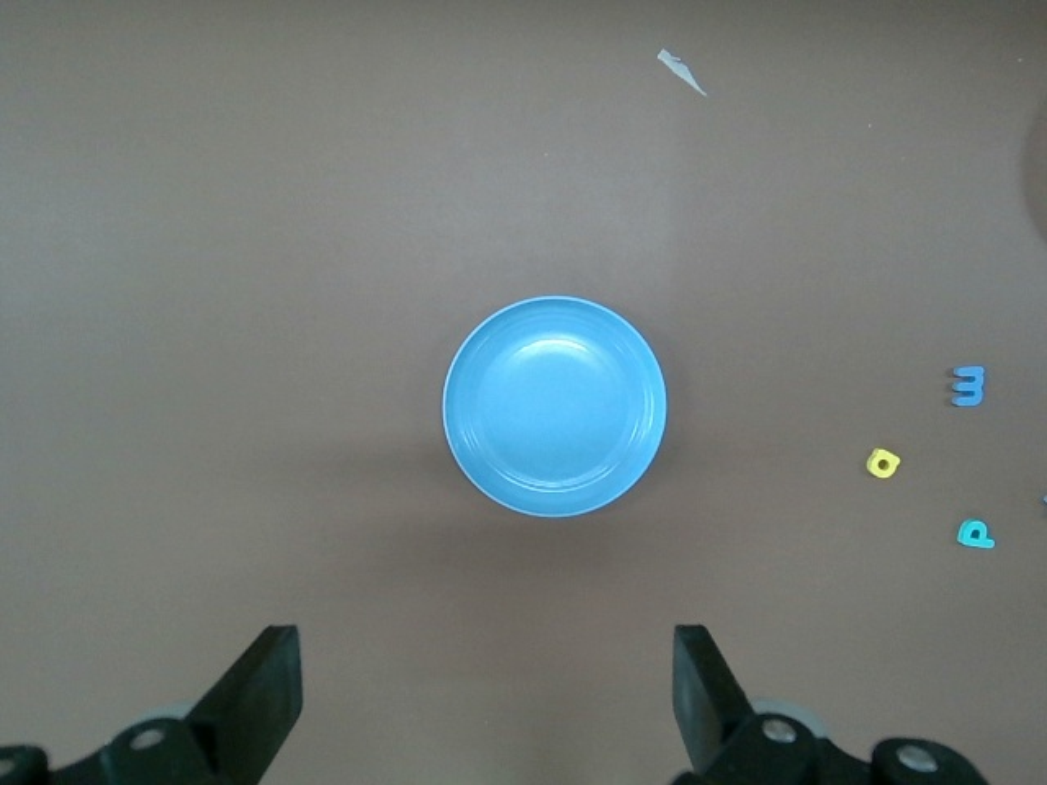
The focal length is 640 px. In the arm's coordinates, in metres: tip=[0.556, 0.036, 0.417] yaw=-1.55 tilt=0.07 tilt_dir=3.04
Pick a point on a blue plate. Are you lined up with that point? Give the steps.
Blue plate: at (553, 391)
Where the gripper would land: (521, 395)
Gap right in the picture ≈ 0.029 m
Gap up in the picture ≈ 0.002 m
Picture right, in the arm's axes = (cos(yaw), sin(yaw)) = (cos(-1.55), sin(-1.55)) = (0.021, -1.000)
Picture up, in the arm's axes = (-sin(yaw), cos(yaw)) = (1.000, 0.021)
Move = gap right × picture right + gap up × picture up = 0.029 × (0.021, -1.000) + 0.002 × (1.000, 0.021) = (0.003, -0.029) m
New position = tip + move = (0.556, 0.036) + (0.003, -0.029) = (0.559, 0.007) m
Length of the move = √(0.003² + (-0.029)²) = 0.029 m
Lined up (within 0.02 m)? 0.029 ≥ 0.02, so no
